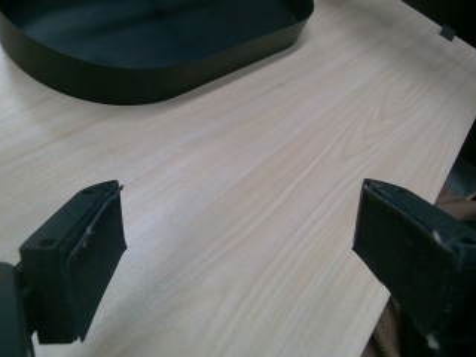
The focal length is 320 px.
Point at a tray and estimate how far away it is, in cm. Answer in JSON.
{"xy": [115, 51], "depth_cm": 23.5}
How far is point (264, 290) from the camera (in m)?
0.166
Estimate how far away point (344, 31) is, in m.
0.372
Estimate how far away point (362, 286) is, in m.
0.184
